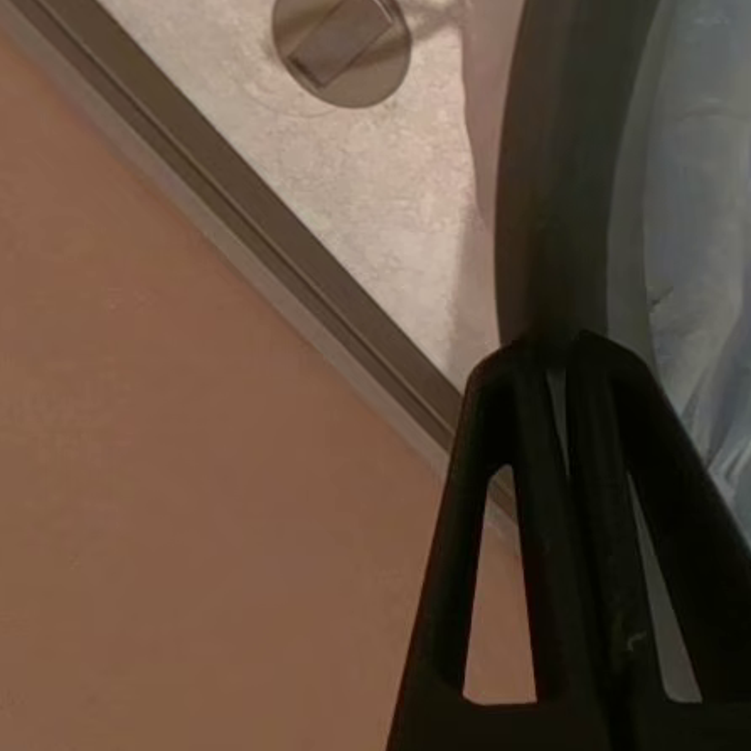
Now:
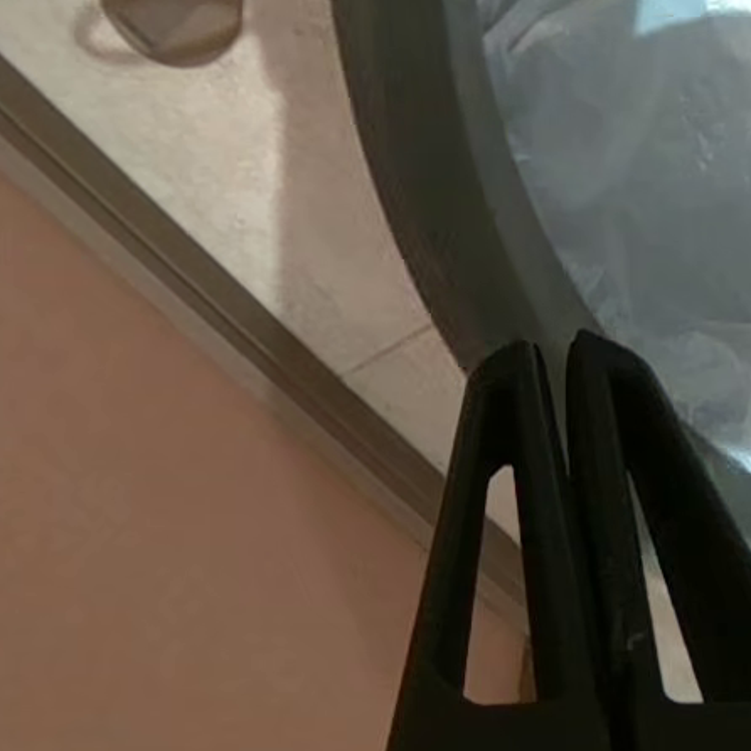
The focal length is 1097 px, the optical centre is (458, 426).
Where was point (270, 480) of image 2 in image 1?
[404, 518]
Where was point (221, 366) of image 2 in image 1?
[365, 400]
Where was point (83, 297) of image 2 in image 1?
[237, 328]
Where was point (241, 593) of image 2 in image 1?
[367, 632]
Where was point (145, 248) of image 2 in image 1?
[300, 280]
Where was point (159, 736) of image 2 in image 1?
out of view
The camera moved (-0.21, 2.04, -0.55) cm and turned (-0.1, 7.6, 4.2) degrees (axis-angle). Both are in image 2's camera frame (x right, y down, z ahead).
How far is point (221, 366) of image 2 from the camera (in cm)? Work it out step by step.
Same point in image 1: (365, 400)
Lens distortion: small
With the camera's turn undone = (365, 400) rotated by (0.1, -7.6, -4.2) degrees = (214, 410)
Disparity in y = 410 - 366 = 44 px
Pixels from centre = 410 - 426 = -16 px
Depth = (focal length * move down - pixels from centre * move ahead) / disparity = (1097 * 2.04 - (-16) * (-0.55)) / 44 = (2237.88 - 8.8) / 44 = 2229.08 / 44 = 50.7 cm
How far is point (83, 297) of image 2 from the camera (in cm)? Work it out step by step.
Same point in image 1: (237, 328)
Lens distortion: small
With the camera's turn undone = (237, 328) rotated by (0.1, -7.6, -4.2) degrees = (74, 345)
Disparity in y = 345 - 297 = 48 px
Pixels from centre = 345 - 426 = -81 px
Depth = (focal length * move down - pixels from centre * move ahead) / disparity = (1097 * 2.04 - (-81) * (-0.55)) / 48 = (2237.88 - 44.55) / 48 = 2193.33 / 48 = 45.7 cm
